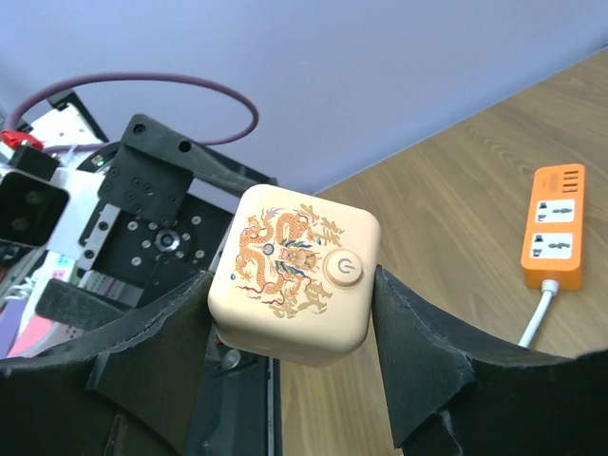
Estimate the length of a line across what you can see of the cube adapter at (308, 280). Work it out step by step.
Actual size ≈ 5.5 cm
Edges: (220, 258), (371, 297)
Size in pixels = √((371 − 220)² + (297 − 258)²) = 156 px
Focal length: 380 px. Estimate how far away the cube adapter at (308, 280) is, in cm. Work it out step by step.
Depth = focal length × actual size / size in pixels = 380 × 5.5 / 156 = 13.4 cm
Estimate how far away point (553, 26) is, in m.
0.641
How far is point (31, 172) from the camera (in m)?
0.226
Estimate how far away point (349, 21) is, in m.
0.614
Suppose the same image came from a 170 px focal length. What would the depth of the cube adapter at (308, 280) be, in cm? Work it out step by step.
Depth = focal length × actual size / size in pixels = 170 × 5.5 / 156 = 6.0 cm
